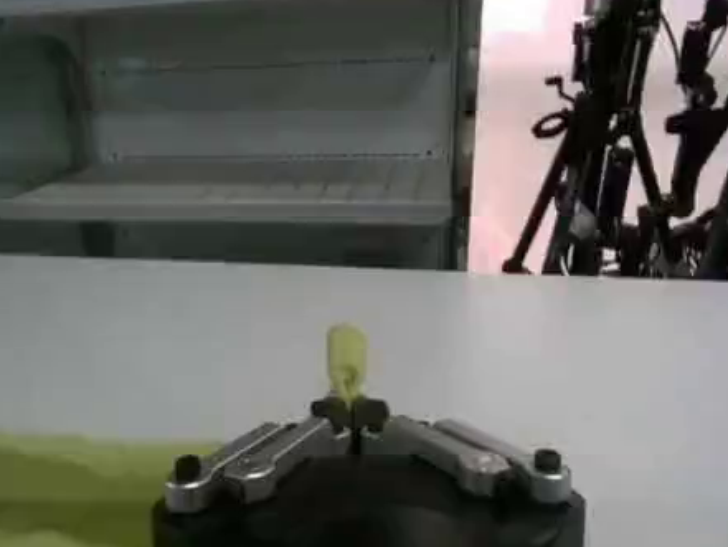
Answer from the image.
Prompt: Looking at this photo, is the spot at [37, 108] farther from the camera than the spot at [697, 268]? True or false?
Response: True.

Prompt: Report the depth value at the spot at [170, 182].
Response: 113.8 centimetres.

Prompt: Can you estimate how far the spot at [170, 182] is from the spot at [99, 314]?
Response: 77.0 centimetres.

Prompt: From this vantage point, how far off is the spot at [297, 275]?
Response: 49.7 centimetres.

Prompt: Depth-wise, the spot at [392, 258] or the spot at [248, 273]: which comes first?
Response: The spot at [248, 273].

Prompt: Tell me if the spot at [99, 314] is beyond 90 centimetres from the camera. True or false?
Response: False.

